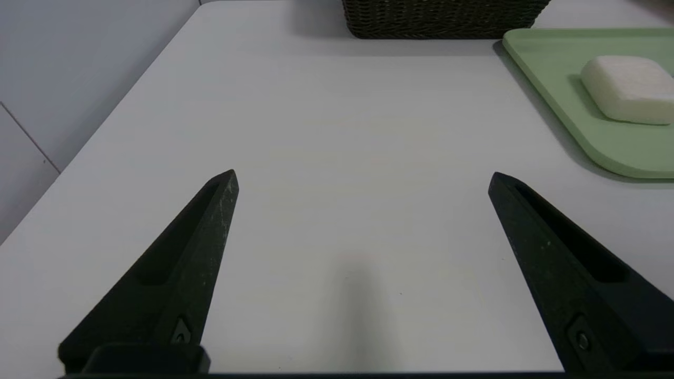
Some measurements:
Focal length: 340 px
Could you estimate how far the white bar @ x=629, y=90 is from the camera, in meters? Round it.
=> 0.30 meters
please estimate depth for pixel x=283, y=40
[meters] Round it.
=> 0.44 meters
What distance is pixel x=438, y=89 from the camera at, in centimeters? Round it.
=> 35 centimeters
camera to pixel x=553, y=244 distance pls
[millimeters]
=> 86 millimeters
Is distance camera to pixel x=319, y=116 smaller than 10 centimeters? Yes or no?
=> No
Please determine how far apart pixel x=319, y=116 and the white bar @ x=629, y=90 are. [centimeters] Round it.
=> 28 centimeters
